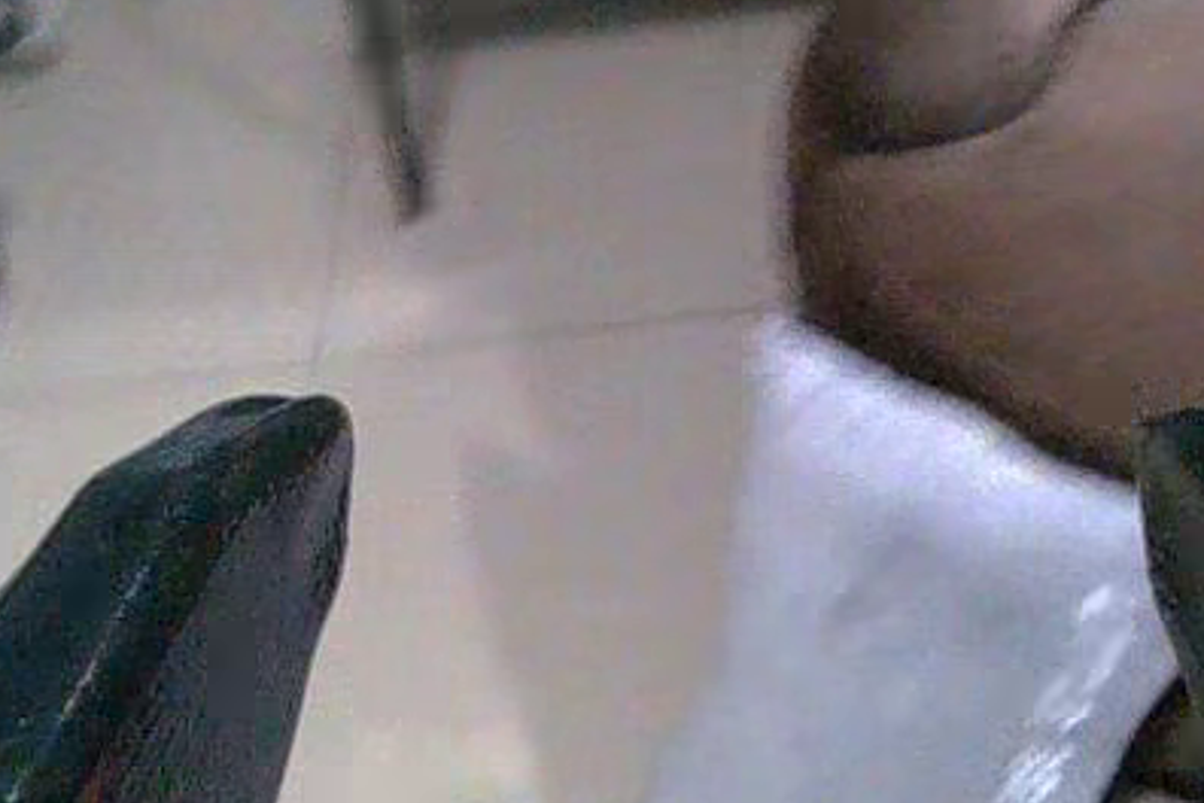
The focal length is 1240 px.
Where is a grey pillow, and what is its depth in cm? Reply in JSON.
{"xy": [922, 725], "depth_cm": 58.3}
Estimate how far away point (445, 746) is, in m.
0.85
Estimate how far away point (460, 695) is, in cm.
88.0
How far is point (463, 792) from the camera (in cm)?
83.2
